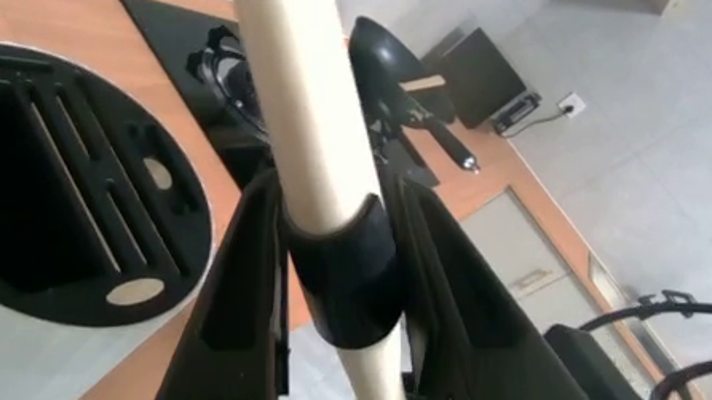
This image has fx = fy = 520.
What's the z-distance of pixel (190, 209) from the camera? Approx. 222 millimetres
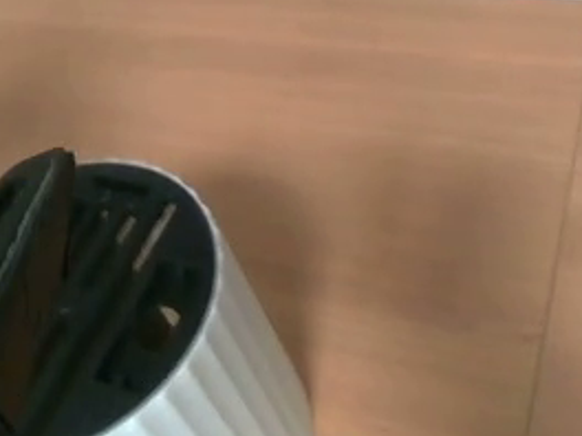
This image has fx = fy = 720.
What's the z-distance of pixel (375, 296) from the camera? Approx. 496 millimetres
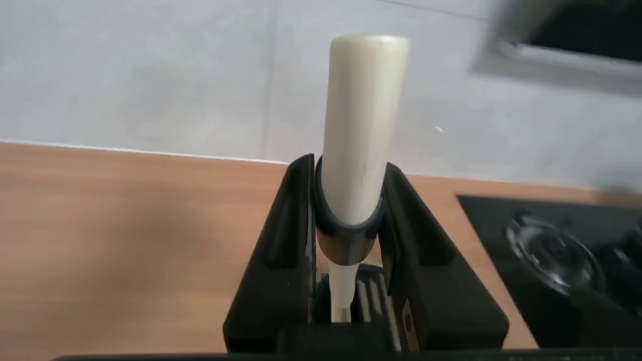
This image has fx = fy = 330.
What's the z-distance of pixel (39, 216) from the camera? Approx. 457 millimetres
